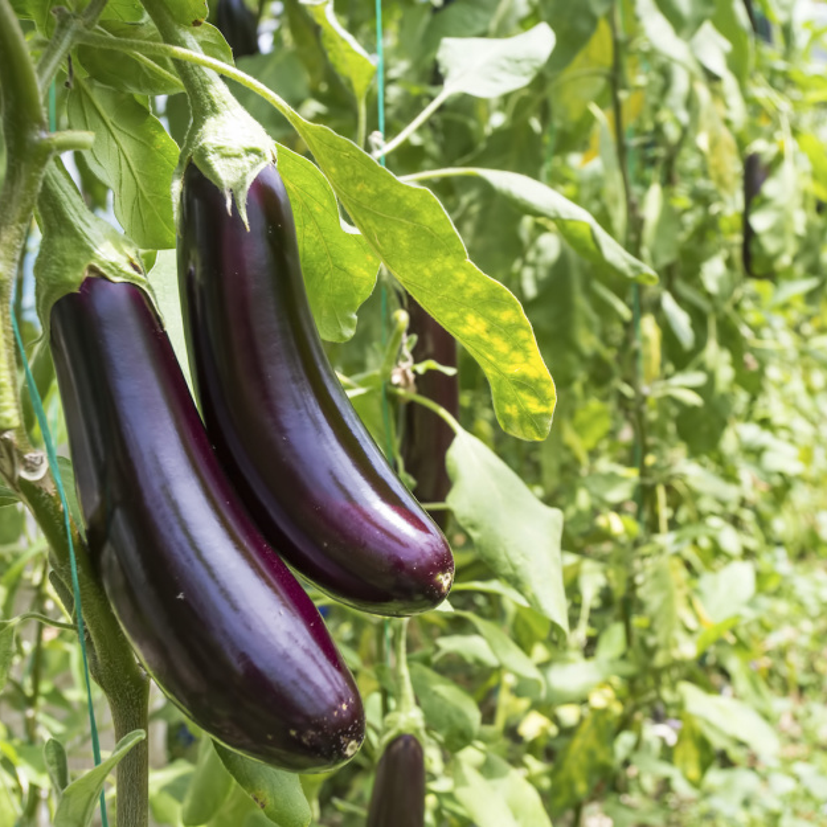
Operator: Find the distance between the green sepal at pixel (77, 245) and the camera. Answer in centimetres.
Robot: 57.3 cm
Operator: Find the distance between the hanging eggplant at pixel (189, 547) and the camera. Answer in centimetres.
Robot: 54.8 cm
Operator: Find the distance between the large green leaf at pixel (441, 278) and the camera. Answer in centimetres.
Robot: 64.4 cm
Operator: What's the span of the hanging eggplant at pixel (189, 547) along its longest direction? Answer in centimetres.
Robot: 19.3 cm
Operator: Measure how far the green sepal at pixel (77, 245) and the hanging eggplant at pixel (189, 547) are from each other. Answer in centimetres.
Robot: 12.4 cm
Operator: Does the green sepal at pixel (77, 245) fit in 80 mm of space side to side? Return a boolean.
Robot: true
